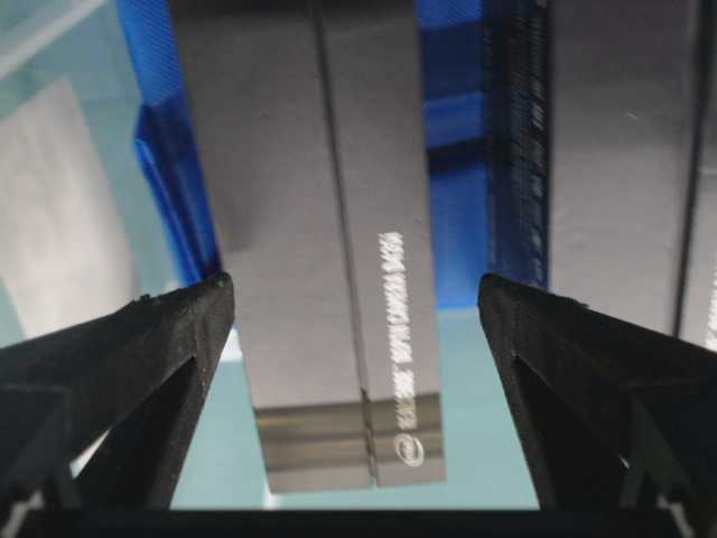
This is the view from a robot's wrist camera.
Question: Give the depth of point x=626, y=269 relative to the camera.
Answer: Its depth is about 17.9 centimeters.

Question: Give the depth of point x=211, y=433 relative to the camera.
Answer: Its depth is about 34.8 centimeters.

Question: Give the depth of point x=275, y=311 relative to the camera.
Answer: Its depth is about 18.5 centimeters.

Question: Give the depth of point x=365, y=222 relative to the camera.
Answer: Its depth is about 17.3 centimeters.

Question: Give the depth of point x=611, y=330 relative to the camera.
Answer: Its depth is about 11.8 centimeters.

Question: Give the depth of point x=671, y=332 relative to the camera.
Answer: Its depth is about 18.7 centimeters.

